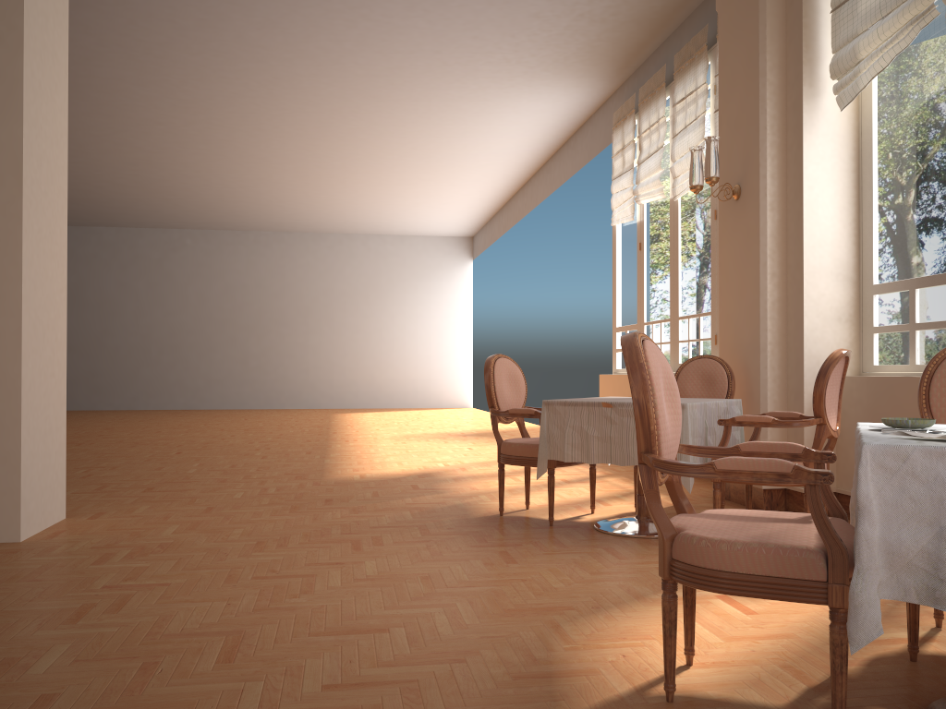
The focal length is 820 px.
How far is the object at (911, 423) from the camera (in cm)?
197.7
